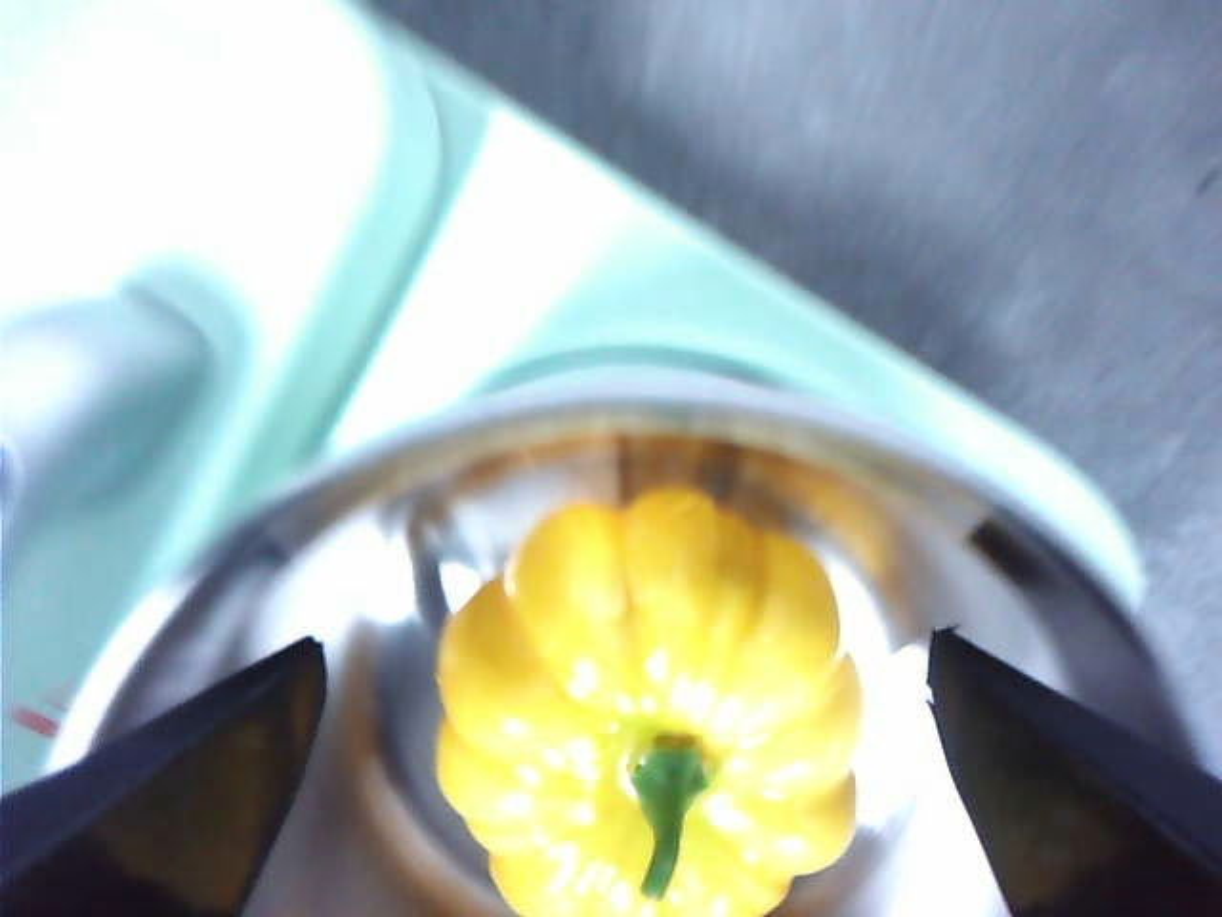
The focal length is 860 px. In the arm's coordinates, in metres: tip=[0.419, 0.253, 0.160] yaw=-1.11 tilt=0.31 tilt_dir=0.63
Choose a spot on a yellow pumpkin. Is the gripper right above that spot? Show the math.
Yellow pumpkin: at (650, 698)
Going straight down, the gripper lands at: (636, 636)
Error right in the picture: about 0.003 m
Error up in the picture: about -0.010 m
Picture right, in the arm's axes = (cos(yaw), sin(yaw)) = (cos(-1.11), sin(-1.11)) = (0.445, -0.896)
Picture up, in the arm's axes = (-sin(yaw), cos(yaw)) = (0.896, 0.445)
Move = error right * picture right + error up * picture up = 0.003 * (0.445, -0.896) + (-0.010) * (0.896, 0.445) = (-0.008, -0.007) m
Goal = tip + move = (0.419, 0.253) + (-0.008, -0.007) = (0.411, 0.246) m
Distance to move = sqrt((-0.008)^2 + (-0.007)^2) = 0.011 m
Lined up (within 0.02 m)? 0.011 < 0.02, so yes
